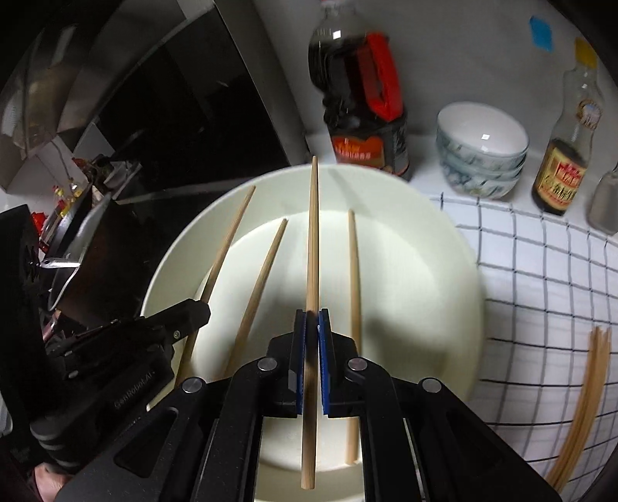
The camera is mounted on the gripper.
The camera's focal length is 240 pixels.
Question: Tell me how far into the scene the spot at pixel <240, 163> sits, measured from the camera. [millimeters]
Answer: Around 356 mm.

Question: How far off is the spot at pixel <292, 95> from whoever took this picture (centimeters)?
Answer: Looks like 30.2 cm.

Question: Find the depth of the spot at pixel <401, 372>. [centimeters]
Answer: The spot at pixel <401, 372> sits about 15.9 cm away.

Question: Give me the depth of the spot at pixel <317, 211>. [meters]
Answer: The depth is 0.171 m.

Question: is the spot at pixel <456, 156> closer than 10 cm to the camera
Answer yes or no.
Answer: No

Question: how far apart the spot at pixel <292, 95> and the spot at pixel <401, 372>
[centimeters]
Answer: Best guess: 38.4 cm.

